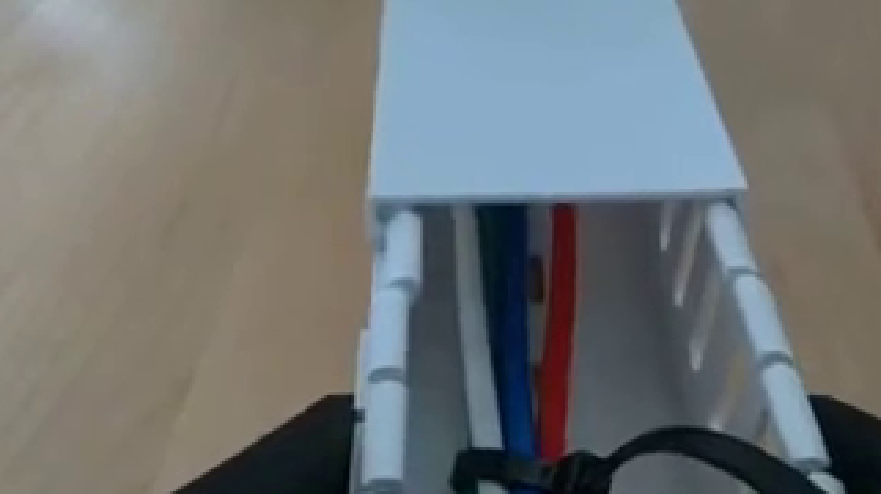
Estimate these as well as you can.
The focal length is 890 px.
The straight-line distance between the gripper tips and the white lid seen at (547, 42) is 66 mm.
